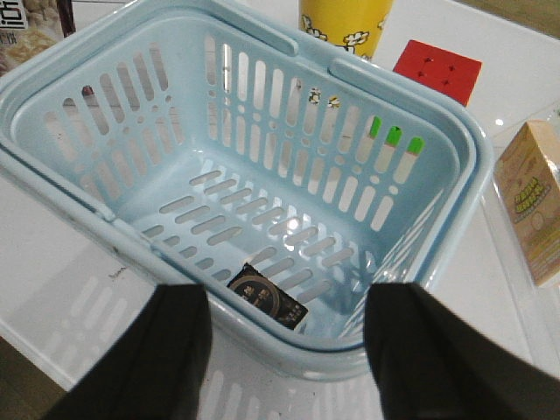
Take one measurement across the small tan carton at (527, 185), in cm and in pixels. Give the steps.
Actual size: about 14.7 cm
Edge pixels: (527, 122), (527, 262)
Size in the image = 262 - 122 = 140 px
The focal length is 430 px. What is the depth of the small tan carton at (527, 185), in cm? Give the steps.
Depth = focal length * actual size / size in the image = 430 * 14.7 / 140 = 45.1 cm
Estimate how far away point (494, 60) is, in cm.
65.7
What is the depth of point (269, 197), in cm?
48.0
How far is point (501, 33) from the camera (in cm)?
69.8
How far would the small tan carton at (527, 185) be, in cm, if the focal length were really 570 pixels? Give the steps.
Depth = focal length * actual size / size in the image = 570 * 14.7 / 140 = 59.9 cm
